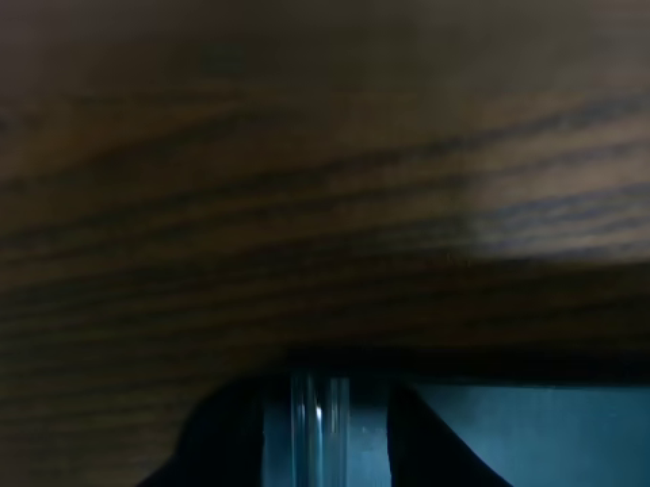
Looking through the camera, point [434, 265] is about 13.2 cm away.
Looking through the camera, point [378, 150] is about 13.2 cm away.
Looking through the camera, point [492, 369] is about 13.2 cm away.
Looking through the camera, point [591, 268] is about 13.0 cm away.
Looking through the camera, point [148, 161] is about 13.6 cm away.
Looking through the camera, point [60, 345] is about 14.0 cm away.
